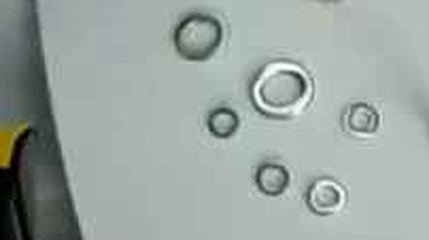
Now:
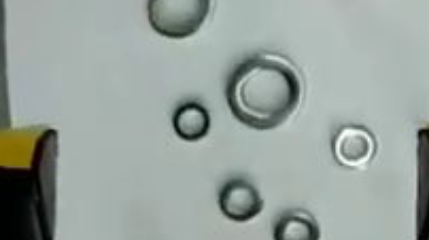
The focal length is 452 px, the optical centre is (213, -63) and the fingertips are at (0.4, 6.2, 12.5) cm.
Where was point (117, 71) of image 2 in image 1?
[154, 92]
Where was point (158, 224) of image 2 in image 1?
[205, 210]
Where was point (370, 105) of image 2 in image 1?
[371, 88]
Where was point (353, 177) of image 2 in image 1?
[365, 144]
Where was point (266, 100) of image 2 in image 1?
[283, 96]
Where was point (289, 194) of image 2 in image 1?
[313, 166]
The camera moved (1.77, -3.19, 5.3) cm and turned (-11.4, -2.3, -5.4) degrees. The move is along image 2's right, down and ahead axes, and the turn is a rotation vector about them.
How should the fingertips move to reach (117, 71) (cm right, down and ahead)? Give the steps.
In image 1: (154, 92)
Lens distortion: small
With the camera's turn undone = (154, 92) rotated by (11.4, 2.3, 5.4) degrees = (165, -9)
Shift in y = -9 − 71 = -80 px
Pixels from centre = -9 − (-63) = 54 px
Depth = (focal length × move down − pixels from centre × move ahead) ÷ shift = (452 × (-3.19) − 54 × 5.3) ÷ (-80) = (-1441.88 − 286.2) ÷ (-80) = -1728.08 ÷ (-80) = 21.6 cm
Right of the camera ≈ -4.8 cm
Down from the camera ≈ 6.7 cm
From the fingertips = (right, down, depth) − fingertips = (-4.8, 6.7, 21.6) − (0.4, 6.2, 12.5) = (-5.2, 0.5, 9.1) cm
Between the fingers? no
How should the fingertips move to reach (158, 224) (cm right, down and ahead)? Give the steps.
In image 1: (205, 210)
Lens distortion: significant, but it mostly cancels in the depth
With the camera's turn undone = (205, 210) rotated by (11.4, 2.3, 5.4) degrees = (204, 98)
Shift in y = 98 − 224 = -126 px
Pixels from centre = 98 − (-63) = 161 px
Depth = (focal length × move down − pixels from centre × move ahead) ÷ shift = (452 × (-3.19) − 161 × 5.3) ÷ (-126) = (-1441.88 − 853.3) ÷ (-126) = -2295.18 ÷ (-126) = 18.2 cm
Right of the camera ≈ -2.6 cm
Down from the camera ≈ 13.6 cm
From the fingertips = (right, down, depth) − fingertips = (-2.6, 13.6, 18.2) − (0.4, 6.2, 12.5) = (-3.0, 7.4, 5.7) cm
Between the fingers? no
